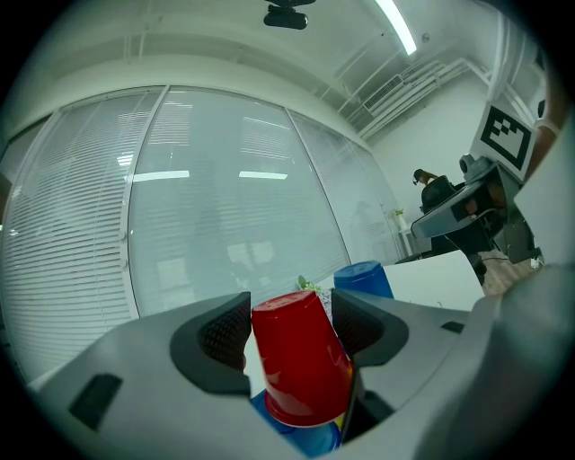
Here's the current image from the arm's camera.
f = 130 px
Which would the camera see as farther away: point 397,168 or point 264,277? -> point 397,168
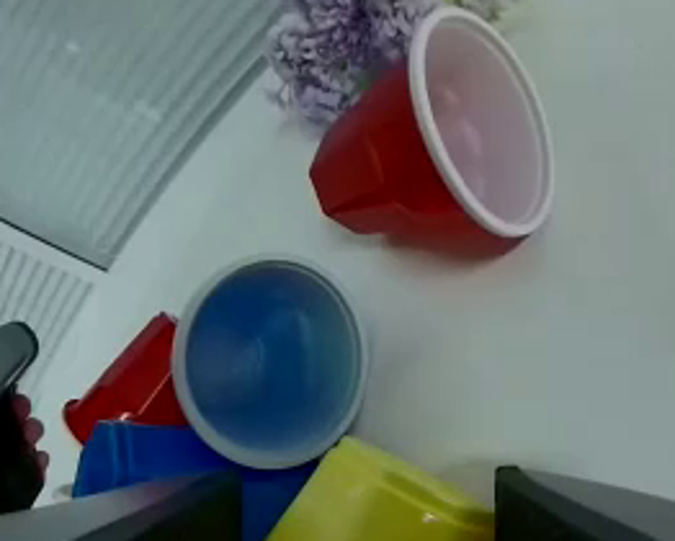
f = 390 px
Which would the camera see as farther away: point 405,261 or point 220,3? -> point 220,3
